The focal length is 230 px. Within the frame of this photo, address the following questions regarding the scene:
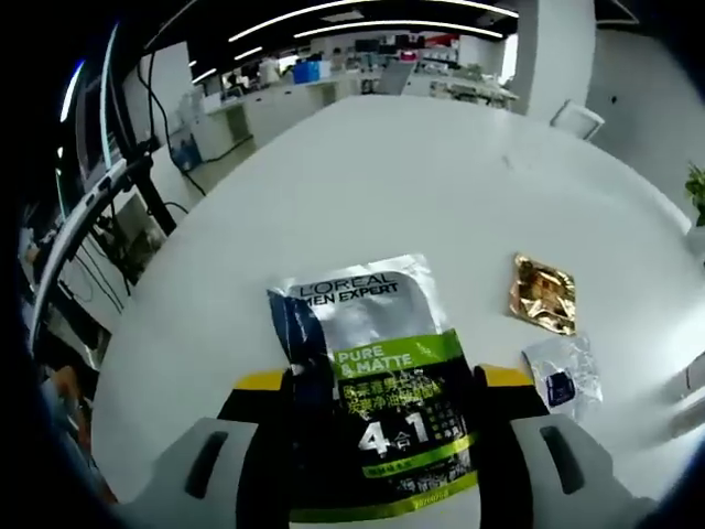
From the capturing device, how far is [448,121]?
0.427 meters

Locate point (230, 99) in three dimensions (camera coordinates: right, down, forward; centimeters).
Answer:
(-204.0, -240.4, 212.9)

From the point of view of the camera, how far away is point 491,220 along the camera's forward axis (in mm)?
200

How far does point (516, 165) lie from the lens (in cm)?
28.5

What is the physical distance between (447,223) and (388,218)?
54 millimetres

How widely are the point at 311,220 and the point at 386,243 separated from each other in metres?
0.077

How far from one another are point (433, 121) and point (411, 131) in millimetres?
102

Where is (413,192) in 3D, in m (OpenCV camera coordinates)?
(0.040, -0.082, 0.232)

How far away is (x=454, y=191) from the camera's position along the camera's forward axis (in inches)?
9.16

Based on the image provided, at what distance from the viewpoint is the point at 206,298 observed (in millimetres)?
159

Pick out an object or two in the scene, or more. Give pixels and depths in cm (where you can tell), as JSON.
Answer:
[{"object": "white table", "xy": [409, 166], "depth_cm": 27.1}, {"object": "gold sachet", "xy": [542, 294], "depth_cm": 14.5}, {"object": "clear packet", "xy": [563, 375]}]

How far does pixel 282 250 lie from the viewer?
0.187 meters

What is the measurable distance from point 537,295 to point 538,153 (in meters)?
0.370

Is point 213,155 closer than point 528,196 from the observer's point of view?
No

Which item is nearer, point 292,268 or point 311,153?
point 292,268

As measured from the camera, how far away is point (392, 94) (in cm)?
136.0

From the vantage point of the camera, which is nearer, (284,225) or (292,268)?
(292,268)

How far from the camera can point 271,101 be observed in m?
1.790
